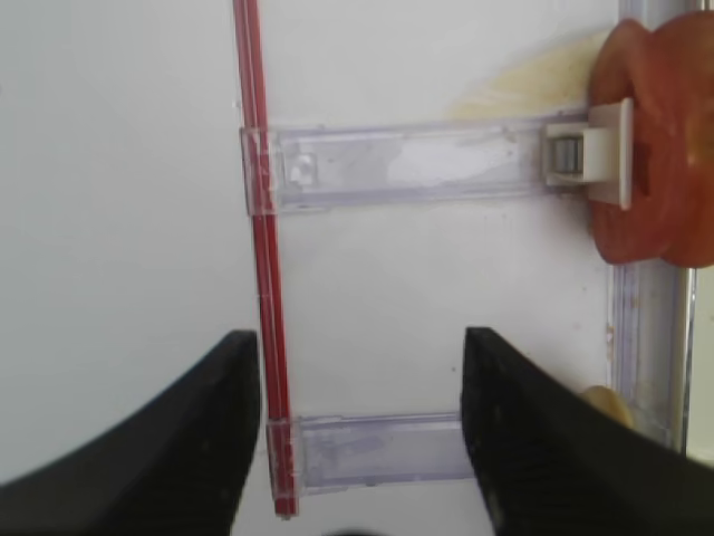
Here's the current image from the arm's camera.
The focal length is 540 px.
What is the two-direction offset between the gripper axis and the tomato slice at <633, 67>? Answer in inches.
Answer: right: 3.8 inches, then up: 2.2 inches
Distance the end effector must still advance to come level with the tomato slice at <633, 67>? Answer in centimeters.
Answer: about 10.1 centimeters
